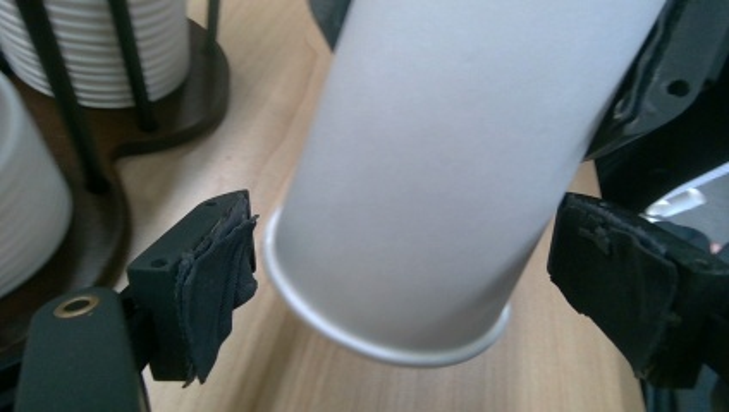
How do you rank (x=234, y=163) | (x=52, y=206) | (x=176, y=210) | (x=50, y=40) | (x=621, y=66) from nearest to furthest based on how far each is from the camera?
(x=621, y=66) < (x=50, y=40) < (x=52, y=206) < (x=176, y=210) < (x=234, y=163)

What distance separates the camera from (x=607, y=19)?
6.2 centimetres

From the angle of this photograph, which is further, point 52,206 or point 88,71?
point 88,71

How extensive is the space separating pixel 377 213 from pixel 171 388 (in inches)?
4.74

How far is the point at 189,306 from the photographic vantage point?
0.065 meters

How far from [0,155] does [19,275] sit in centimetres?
4.8

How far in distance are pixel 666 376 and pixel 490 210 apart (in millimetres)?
41

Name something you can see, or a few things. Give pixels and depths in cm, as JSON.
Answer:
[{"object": "dark holder", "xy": [172, 103], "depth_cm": 18.8}]

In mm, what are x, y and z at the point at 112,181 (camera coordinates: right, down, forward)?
(-107, -11, 158)

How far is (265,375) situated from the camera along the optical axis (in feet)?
0.492

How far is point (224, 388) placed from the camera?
143 millimetres

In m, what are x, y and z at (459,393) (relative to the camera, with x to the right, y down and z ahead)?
(0.044, 0.088, 0.173)

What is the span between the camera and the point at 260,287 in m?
0.167

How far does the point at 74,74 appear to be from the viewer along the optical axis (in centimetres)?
15.5

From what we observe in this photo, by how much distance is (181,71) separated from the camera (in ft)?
0.633

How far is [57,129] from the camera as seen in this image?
0.161m

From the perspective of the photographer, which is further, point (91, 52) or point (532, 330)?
point (532, 330)

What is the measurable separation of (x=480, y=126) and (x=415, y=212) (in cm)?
1.8
